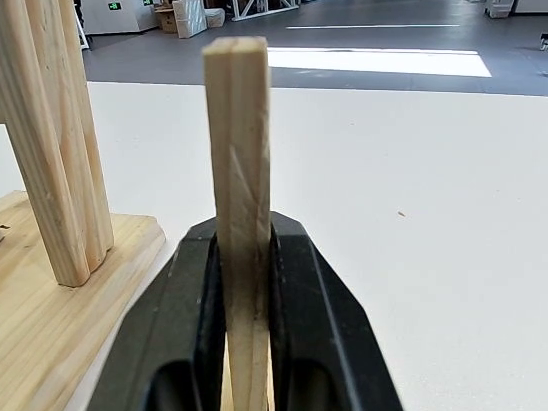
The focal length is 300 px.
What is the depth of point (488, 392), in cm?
13.6
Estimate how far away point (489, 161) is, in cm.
27.4
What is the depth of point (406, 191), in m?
0.25
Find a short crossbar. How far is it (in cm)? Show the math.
Pixel: (241, 200)
Edges: (217, 235), (270, 231)
Span in pixels = √((270 − 217)² + (235 − 231)²) = 53 px
True span ≈ 1.2 cm
Depth = focal length × true span / span in pixels = 300 × 1.2 / 53 = 6.8 cm
